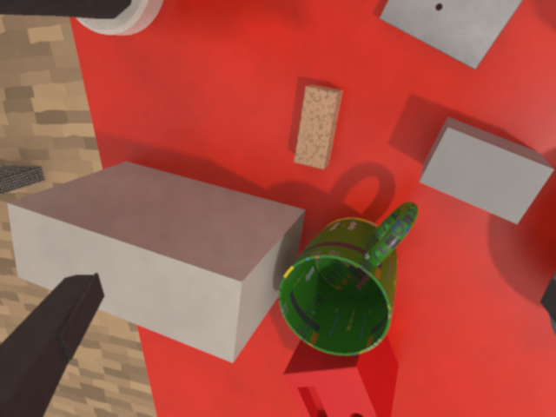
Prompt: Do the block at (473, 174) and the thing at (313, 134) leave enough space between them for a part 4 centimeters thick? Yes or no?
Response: Yes

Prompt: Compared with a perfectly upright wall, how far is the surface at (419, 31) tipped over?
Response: 90 degrees

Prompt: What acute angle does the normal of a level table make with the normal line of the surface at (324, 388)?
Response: 0 degrees

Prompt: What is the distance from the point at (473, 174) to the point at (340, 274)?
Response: 13 centimeters

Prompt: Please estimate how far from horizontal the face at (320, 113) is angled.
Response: 0 degrees

